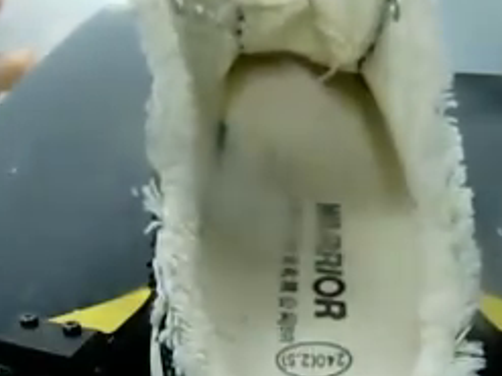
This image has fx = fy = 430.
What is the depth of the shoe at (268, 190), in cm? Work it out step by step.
Actual size ≈ 7.4 cm
Opposite edges: (148, 196), (463, 181)
Size in the image = sqrt((463 - 148)^2 + (196 - 181)^2) = 315 px
Distance = focal length * actual size / size in the image = 430 * 7.4 / 315 = 10.1 cm
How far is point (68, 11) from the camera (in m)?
1.368
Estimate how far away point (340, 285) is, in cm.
11.2
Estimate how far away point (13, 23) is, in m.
1.337
